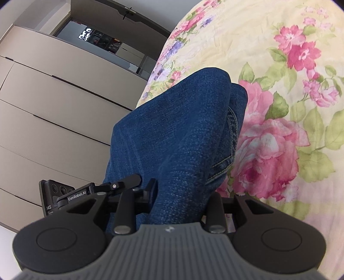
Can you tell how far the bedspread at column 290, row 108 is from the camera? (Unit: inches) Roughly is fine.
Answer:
Looks like 7 in.
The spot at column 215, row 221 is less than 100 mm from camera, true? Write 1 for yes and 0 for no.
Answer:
1
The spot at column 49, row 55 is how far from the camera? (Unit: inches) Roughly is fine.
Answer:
The depth is 42 in.
